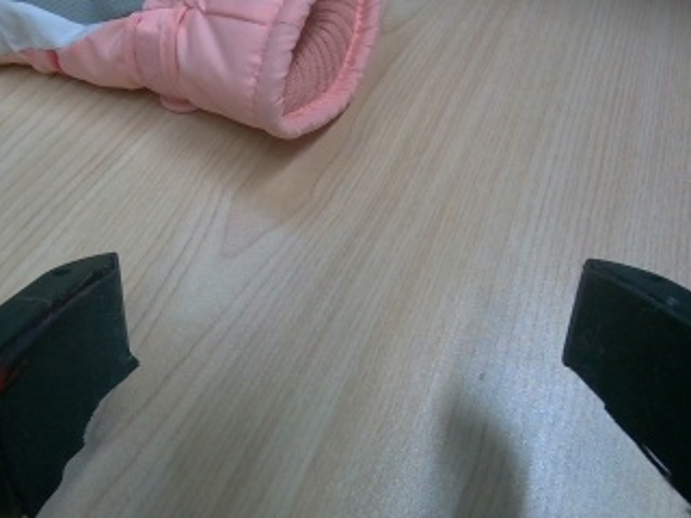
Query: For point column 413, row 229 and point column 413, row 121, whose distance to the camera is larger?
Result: point column 413, row 121
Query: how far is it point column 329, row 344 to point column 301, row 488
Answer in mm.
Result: 35
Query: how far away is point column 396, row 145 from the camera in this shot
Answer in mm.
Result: 168
